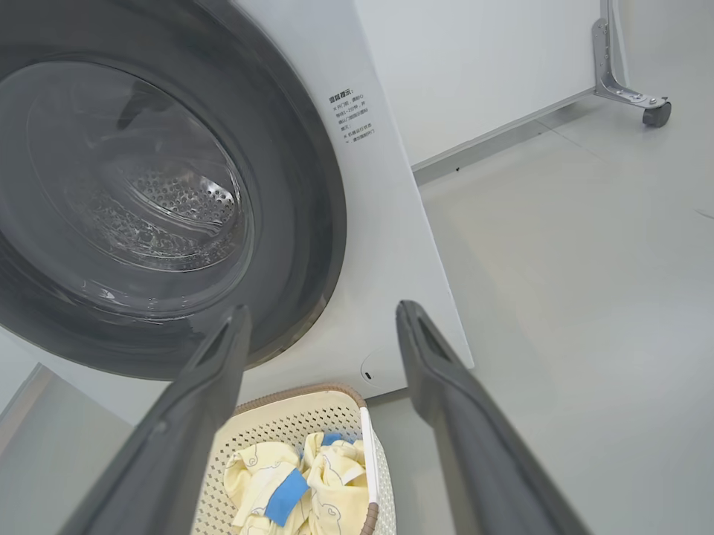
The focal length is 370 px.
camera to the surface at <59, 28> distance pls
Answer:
25.9 cm
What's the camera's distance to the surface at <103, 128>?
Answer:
35.0 cm
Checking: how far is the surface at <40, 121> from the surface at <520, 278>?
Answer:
73.8 cm
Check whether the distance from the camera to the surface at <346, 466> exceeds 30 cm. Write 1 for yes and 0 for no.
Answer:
1
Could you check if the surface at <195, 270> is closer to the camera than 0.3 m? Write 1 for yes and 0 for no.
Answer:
0
